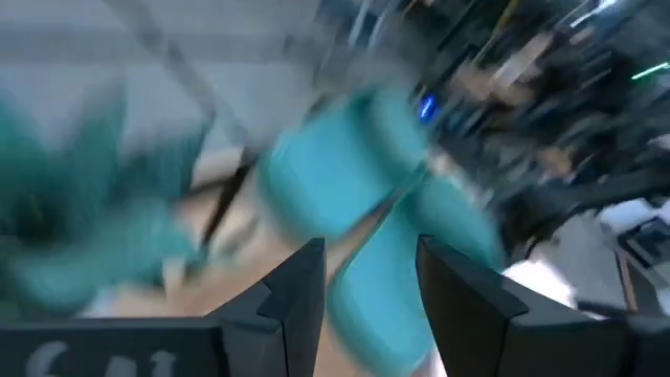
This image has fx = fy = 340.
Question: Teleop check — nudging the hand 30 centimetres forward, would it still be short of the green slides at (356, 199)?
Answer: No

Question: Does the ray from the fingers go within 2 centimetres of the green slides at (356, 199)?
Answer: No

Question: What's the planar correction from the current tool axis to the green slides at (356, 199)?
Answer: 0.3 centimetres right; 3.6 centimetres down

